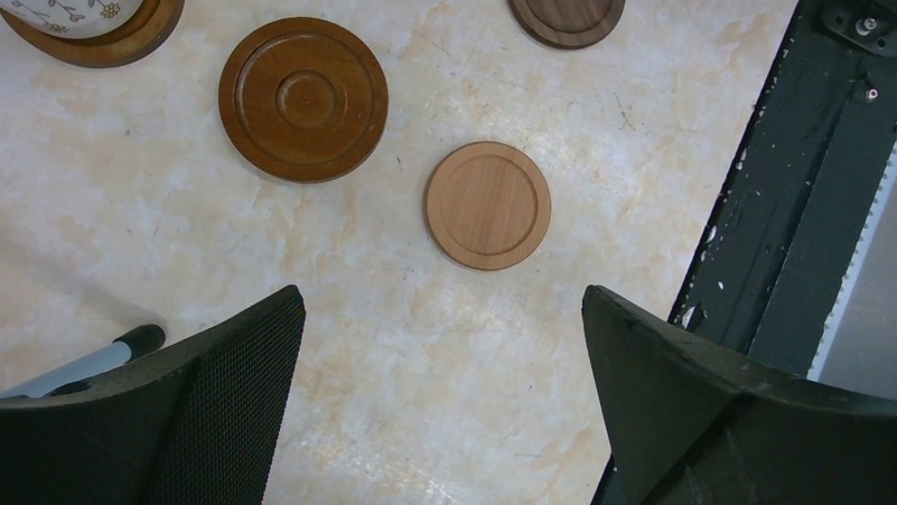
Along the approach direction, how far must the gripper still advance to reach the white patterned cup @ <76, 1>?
~7.3 in
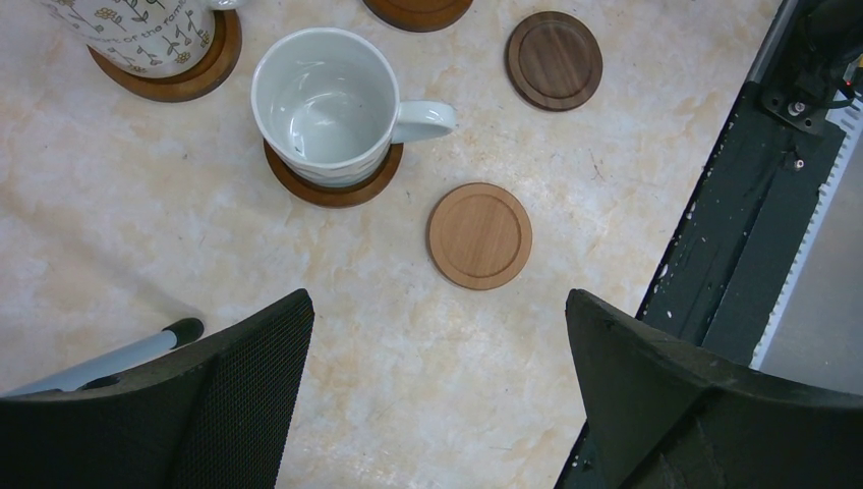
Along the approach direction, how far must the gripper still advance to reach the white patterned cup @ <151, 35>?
~7.8 in
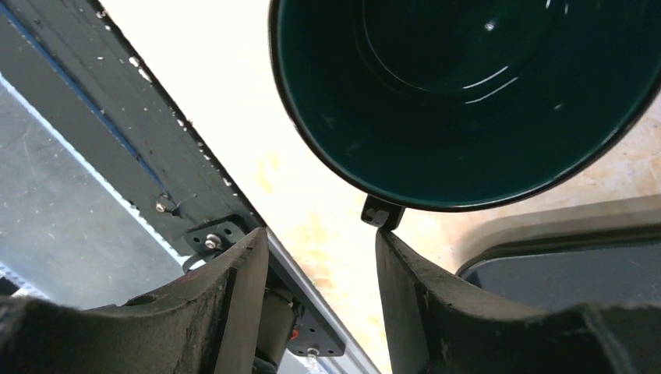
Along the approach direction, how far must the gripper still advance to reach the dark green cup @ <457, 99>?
~2.2 in
